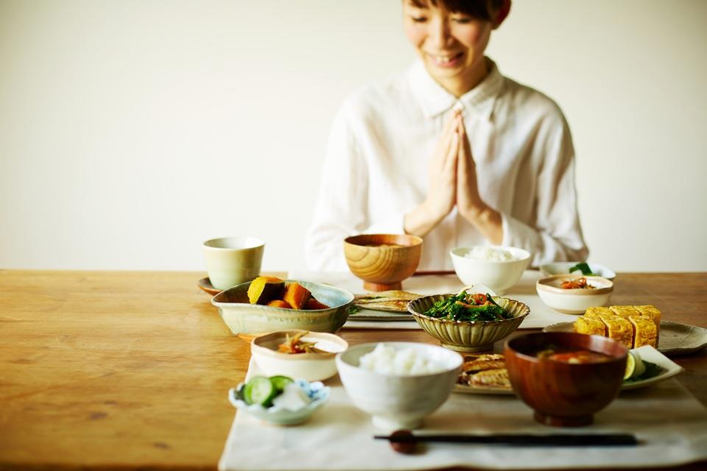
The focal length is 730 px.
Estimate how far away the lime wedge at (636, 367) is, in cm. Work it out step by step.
Endpoints: (634, 349), (628, 379)
Physical span ≈ 4.8 cm
Span in pixels = √((634 − 628)² + (379 − 349)²) = 31 px
Depth = focal length × physical span / span in pixels = 730 × 4.8 / 31 = 113.0 cm
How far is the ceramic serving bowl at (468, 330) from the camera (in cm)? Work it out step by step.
Endpoints: (407, 305), (529, 313)
Physical span ≈ 21.7 cm
Span in pixels = √((529 − 407)² + (313 − 305)²) = 122 px
Depth = focal length × physical span / span in pixels = 730 × 21.7 / 122 = 129.8 cm
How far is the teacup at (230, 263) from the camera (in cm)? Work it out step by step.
Endpoints: (202, 249), (265, 249)
Physical span ≈ 14.3 cm
Span in pixels = 265 − 202 = 63 px
Depth = focal length × physical span / span in pixels = 730 × 14.3 / 63 = 165.7 cm
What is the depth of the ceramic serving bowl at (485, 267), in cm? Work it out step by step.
Endpoints: (450, 255), (530, 261)
Physical span ≈ 19.0 cm
Span in pixels = √((530 − 450)² + (261 − 255)²) = 80 px
Depth = focal length × physical span / span in pixels = 730 × 19.0 / 80 = 173.4 cm
